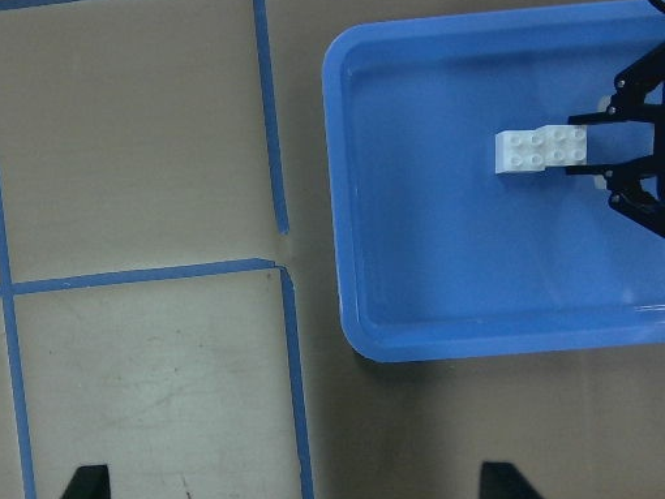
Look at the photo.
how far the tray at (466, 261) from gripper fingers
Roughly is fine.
38 centimeters
